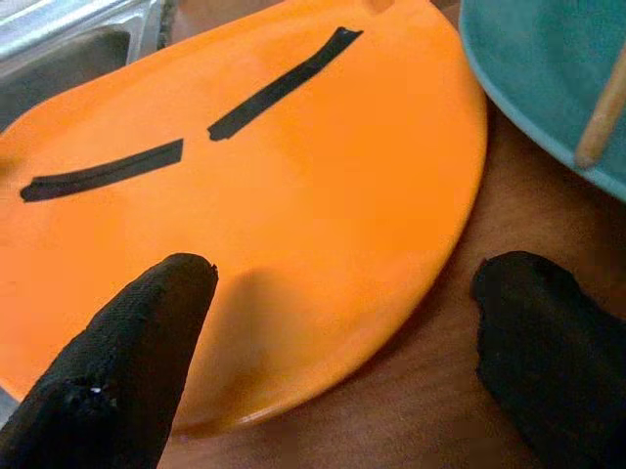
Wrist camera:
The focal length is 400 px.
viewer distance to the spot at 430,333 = 10.1 centimetres
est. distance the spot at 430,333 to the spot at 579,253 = 4.4 centimetres
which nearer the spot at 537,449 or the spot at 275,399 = The spot at 537,449
